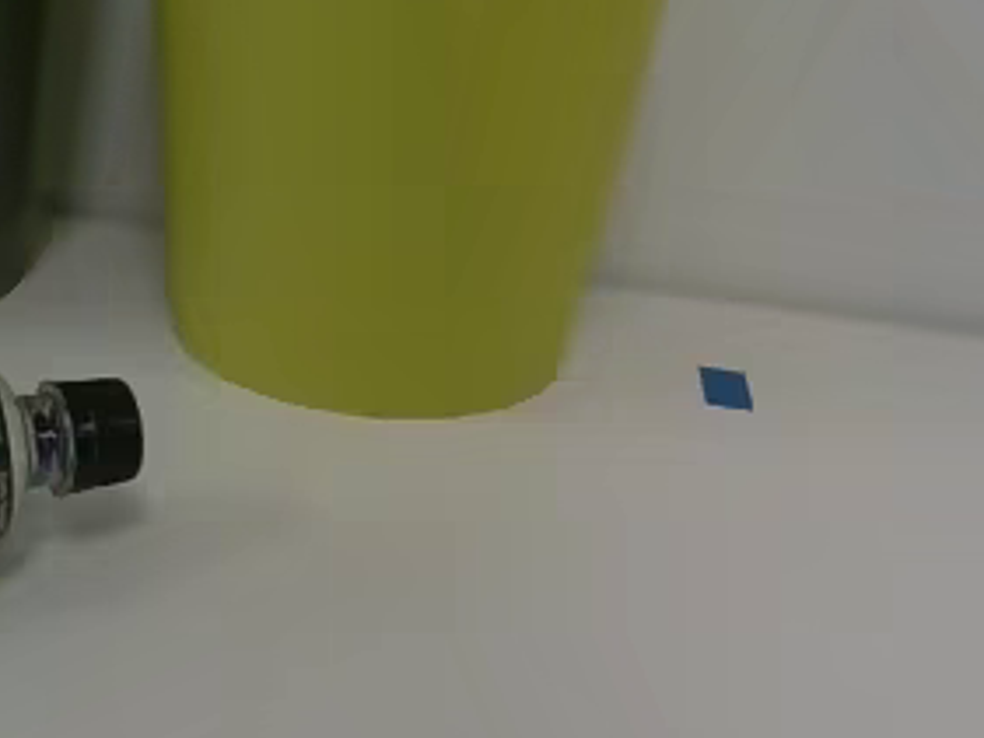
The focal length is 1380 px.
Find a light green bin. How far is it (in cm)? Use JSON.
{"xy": [404, 26], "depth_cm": 41.9}
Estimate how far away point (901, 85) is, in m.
0.591
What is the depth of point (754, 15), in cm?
58.1
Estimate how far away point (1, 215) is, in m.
0.539
